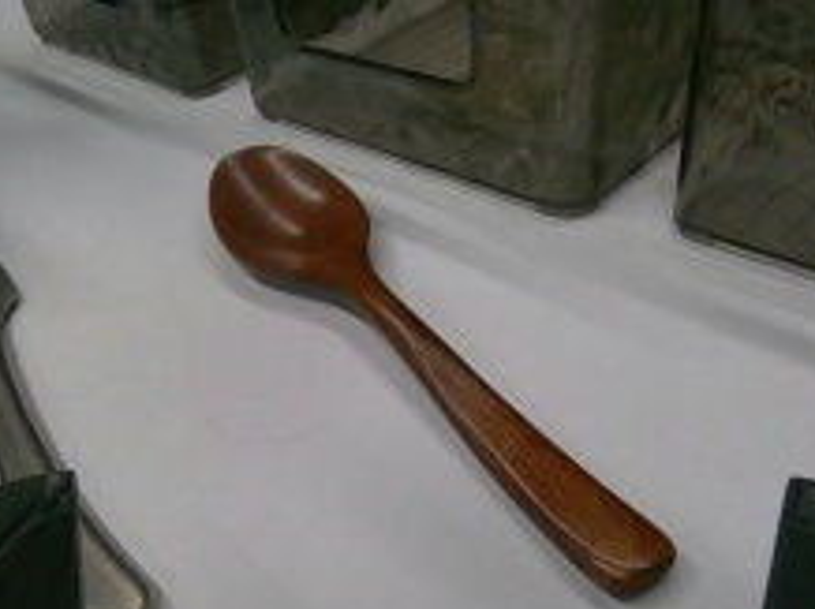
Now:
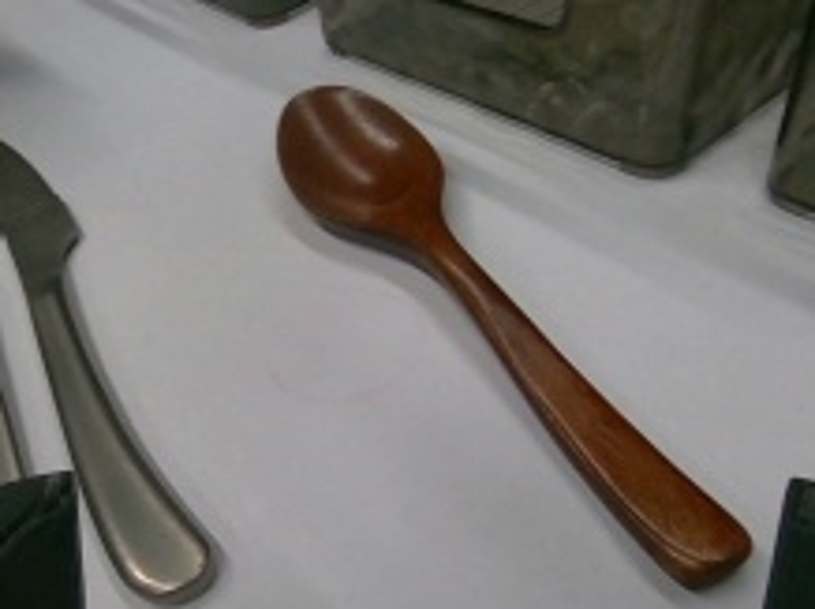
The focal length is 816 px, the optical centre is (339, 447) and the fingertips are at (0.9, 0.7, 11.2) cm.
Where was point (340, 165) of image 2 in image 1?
[270, 219]
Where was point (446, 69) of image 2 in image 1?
[370, 127]
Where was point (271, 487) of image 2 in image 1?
[209, 528]
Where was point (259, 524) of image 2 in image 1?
[199, 565]
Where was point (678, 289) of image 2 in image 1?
[596, 317]
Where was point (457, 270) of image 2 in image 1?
[385, 311]
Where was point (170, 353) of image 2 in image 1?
[108, 405]
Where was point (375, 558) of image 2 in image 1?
[314, 589]
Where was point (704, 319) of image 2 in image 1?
[622, 343]
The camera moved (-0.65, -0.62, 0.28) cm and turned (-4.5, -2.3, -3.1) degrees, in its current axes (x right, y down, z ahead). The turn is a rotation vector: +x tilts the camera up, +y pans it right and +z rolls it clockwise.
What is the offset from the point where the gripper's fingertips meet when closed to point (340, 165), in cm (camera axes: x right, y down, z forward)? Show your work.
In image 1: (270, 219)
Lens distortion: small
Corrected for the turn = (270, 219) rotated by (4.5, 2.3, 3.1) degrees = (316, 146)
Parallax in x = 316 - 340 = -24 px
Pixels from centre = 316 - 339 = -23 px
Depth = (focal length * move right - pixels from centre * move ahead) / parallax = (816 * (-0.65) - (-23) * 0.28) / (-24) = (-530.4 - (-6.44)) / (-24) = -523.96 / (-24) = 21.8 cm
Right of the camera = (x - centre x) * depth / focal length = (340 - 339) * 21.8 / 816 = 0.0 cm
Down from the camera = (y - centre y) * depth / focal length = (165 - 447) * 21.8 / 816 = -7.5 cm
From the fingertips = (right, down, depth) - fingertips = (0.0, -7.5, 21.8) - (0.9, 0.7, 11.2) = (-0.9, -8.2, 10.6) cm
Between the fingers? no
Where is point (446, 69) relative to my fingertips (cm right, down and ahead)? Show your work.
In image 1: (370, 127)
Lens distortion: small
Corrected for the turn = (370, 127) rotated by (4.5, 2.3, 3.1) degrees = (424, 53)
Parallax in x = 424 - 446 = -22 px
Pixels from centre = 424 - 339 = 85 px
Depth = (focal length * move right - pixels from centre * move ahead) / parallax = (816 * (-0.65) - 85 * 0.28) / (-22) = (-530.4 - 23.8) / (-22) = -554.2 / (-22) = 25.2 cm
Right of the camera = (x - centre x) * depth / focal length = (446 - 339) * 25.2 / 816 = 3.3 cm
Down from the camera = (y - centre y) * depth / focal length = (69 - 447) * 25.2 / 816 = -11.7 cm
From the fingertips = (right, down, depth) - fingertips = (3.3, -11.7, 25.2) - (0.9, 0.7, 11.2) = (2.4, -12.4, 14.0) cm
Between the fingers? no
